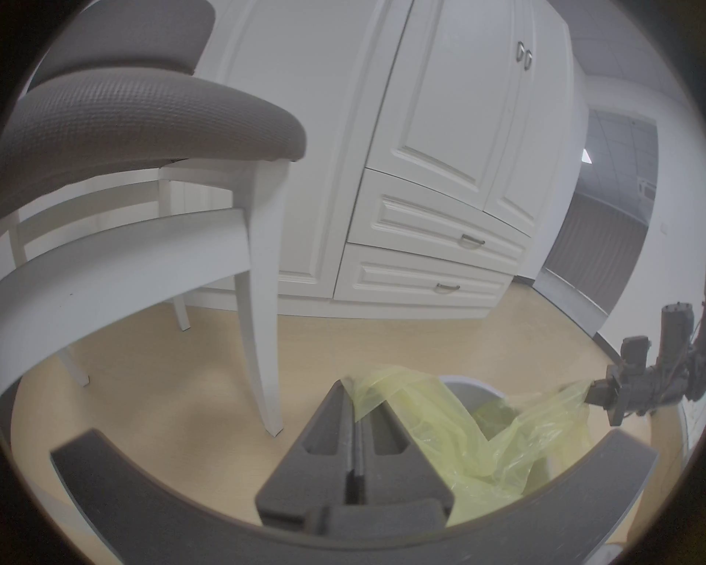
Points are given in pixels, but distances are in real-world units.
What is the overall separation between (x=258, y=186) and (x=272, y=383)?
20.3 centimetres

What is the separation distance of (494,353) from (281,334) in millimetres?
779

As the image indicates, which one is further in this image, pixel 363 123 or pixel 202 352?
pixel 202 352

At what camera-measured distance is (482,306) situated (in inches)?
30.40

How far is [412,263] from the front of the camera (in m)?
0.553

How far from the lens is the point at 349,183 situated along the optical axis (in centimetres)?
39.8

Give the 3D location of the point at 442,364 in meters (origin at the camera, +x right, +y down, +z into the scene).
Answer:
(0.278, 0.252, 0.532)

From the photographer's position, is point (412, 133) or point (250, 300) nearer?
point (250, 300)

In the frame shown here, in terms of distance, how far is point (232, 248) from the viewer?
0.318 feet

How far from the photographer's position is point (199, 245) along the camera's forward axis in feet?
0.257

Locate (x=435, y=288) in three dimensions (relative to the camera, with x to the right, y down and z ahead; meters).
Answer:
(0.286, 0.018, 0.631)

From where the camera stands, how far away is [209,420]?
0.257 m

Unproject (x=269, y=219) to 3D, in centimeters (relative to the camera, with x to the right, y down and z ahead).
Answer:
(-5.2, -4.0, 10.9)

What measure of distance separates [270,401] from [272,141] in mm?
269

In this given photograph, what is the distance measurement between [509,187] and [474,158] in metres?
0.193

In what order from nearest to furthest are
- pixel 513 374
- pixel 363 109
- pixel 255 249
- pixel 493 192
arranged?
pixel 255 249
pixel 363 109
pixel 493 192
pixel 513 374

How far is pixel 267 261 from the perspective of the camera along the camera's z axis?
12.3 centimetres

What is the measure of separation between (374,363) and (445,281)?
0.369 metres

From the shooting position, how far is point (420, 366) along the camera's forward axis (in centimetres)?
51.6

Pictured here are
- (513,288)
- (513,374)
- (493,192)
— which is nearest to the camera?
(493,192)

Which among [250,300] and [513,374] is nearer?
[250,300]

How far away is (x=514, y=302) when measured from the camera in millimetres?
1150

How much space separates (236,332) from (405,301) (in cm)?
52.6
